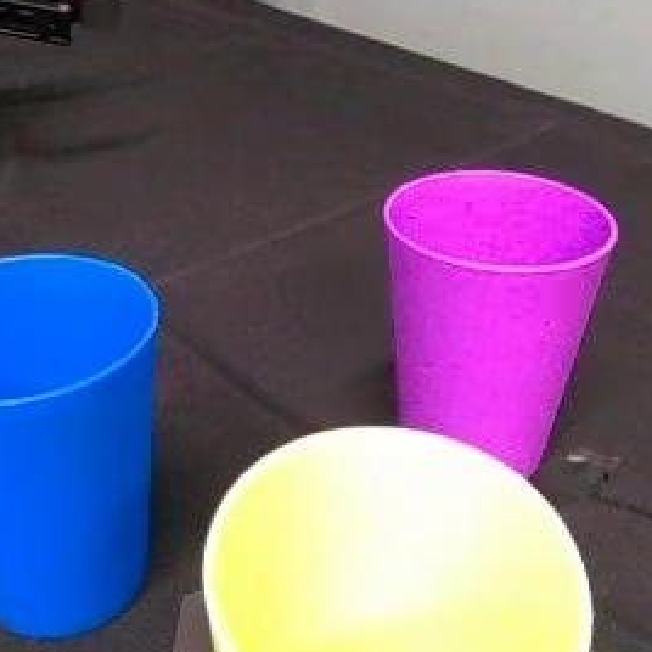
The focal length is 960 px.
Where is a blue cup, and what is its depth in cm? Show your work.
Position in the image: (10, 366)
Endpoints: (14, 256), (14, 631)
Apparent span = 631 − 256 = 375 px
Actual span ≈ 9.4 cm
Depth = focal length × actual span ÷ apparent span = 960 × 9.4 ÷ 375 = 24.1 cm
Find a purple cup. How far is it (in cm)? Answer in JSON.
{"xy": [497, 244], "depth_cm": 30.4}
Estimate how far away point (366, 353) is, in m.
0.353
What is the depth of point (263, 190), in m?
0.474
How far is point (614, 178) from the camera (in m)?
0.490
